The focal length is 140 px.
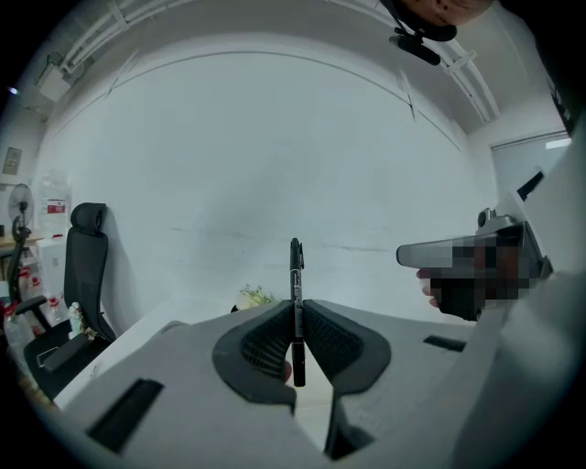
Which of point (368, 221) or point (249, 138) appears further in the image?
point (368, 221)

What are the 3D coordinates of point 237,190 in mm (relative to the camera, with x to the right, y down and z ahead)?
(-221, -169, 507)

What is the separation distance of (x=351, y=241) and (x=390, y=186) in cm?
36.9

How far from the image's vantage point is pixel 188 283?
49.5cm

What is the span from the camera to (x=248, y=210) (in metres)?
0.519

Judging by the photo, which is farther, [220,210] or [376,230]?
[376,230]

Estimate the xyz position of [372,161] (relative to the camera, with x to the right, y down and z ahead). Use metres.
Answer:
(0.385, -0.353, 0.584)

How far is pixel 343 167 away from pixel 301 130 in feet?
0.813

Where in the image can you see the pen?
(296,302)

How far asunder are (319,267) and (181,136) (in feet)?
2.806

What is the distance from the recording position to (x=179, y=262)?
1.591 ft

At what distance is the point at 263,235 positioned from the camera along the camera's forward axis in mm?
534

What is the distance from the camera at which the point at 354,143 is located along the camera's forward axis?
56.5cm

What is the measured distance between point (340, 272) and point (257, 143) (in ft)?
2.175

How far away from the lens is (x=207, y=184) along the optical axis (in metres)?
0.486

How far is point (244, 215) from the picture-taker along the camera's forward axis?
0.518 m

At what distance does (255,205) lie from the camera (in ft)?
1.713
